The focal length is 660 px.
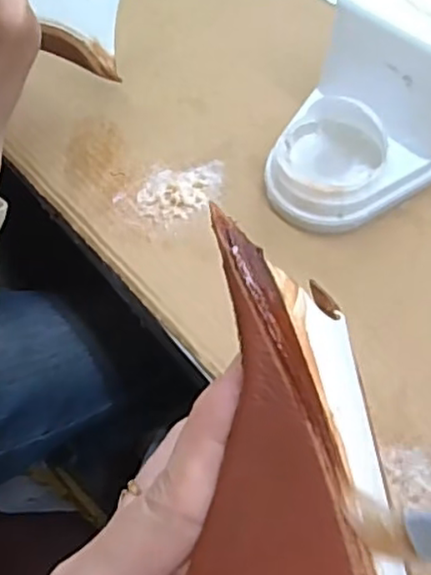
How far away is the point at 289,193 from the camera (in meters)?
0.430

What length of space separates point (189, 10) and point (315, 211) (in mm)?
226

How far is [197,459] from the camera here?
0.140m

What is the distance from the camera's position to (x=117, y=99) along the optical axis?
1.628 feet

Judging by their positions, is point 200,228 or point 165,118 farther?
point 165,118

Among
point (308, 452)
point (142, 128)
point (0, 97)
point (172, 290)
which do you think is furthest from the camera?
point (142, 128)

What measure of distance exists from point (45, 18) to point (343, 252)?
0.799 ft

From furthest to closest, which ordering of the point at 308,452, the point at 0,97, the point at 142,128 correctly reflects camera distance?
the point at 142,128
the point at 0,97
the point at 308,452

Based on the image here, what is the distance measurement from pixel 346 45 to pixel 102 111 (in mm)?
181

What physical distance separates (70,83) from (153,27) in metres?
0.084

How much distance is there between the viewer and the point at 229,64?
518 millimetres

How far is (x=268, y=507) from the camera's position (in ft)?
0.463

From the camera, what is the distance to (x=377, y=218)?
17.63 inches

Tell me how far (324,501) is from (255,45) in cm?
45.0

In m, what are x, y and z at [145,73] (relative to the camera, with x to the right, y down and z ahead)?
(-0.055, -0.165, 0.509)

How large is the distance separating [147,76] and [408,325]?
0.885ft

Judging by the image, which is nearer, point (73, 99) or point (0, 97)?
point (0, 97)

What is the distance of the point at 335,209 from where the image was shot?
0.425m

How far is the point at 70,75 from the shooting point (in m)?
0.508

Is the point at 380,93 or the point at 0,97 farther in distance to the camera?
the point at 380,93

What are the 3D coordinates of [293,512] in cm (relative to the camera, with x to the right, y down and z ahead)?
(1.6, 4.8, 14.0)

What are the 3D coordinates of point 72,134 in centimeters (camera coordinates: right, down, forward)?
(-10.6, -11.3, 48.2)

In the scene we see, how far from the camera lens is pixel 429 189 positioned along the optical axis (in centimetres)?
46.2
